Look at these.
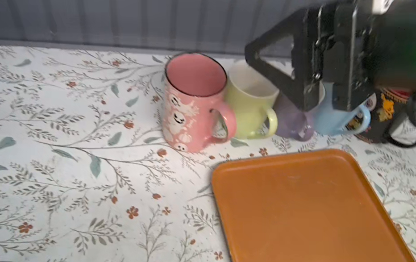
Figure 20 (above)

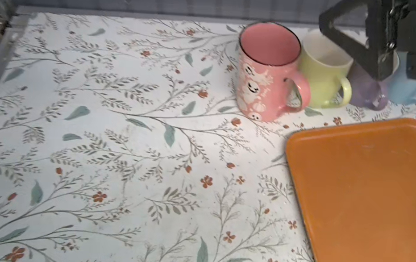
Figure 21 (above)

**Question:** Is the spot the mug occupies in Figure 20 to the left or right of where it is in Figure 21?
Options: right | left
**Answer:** left

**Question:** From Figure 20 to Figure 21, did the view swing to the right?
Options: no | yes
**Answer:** no

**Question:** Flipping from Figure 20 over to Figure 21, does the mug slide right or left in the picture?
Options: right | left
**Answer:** right

